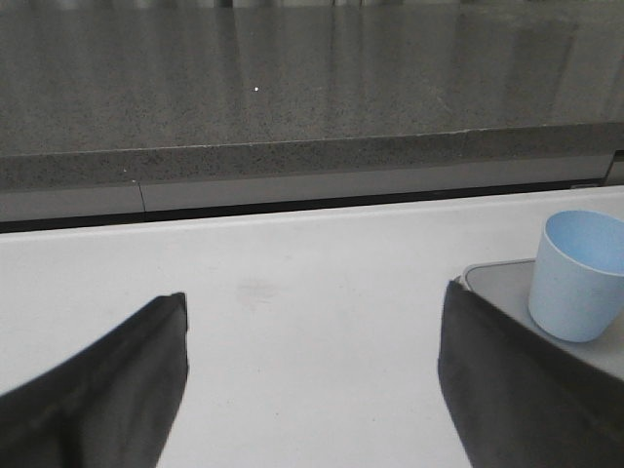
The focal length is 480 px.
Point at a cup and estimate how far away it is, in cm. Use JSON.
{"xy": [577, 287], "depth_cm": 33.3}
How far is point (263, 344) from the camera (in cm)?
41.7
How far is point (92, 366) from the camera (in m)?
0.076
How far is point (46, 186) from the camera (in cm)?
51.5
